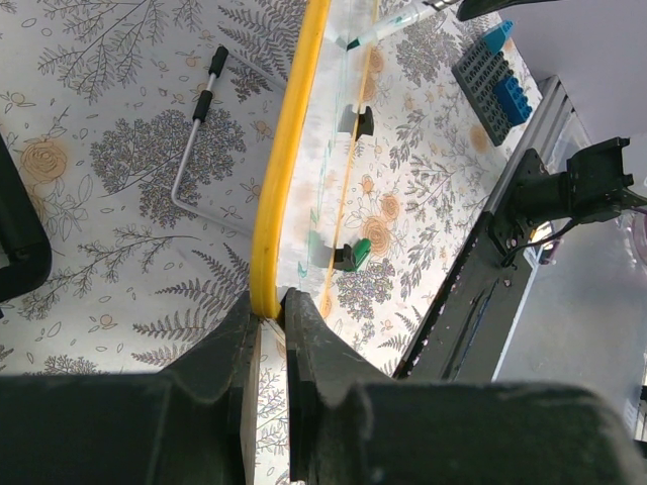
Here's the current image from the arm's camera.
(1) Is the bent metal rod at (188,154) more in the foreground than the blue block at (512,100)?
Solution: yes
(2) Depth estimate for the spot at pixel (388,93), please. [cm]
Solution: 51.3
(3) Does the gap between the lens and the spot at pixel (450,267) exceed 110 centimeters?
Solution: no
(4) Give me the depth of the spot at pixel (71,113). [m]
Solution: 0.289
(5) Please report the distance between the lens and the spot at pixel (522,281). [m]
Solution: 0.629
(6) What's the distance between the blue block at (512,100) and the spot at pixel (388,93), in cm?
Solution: 23.3
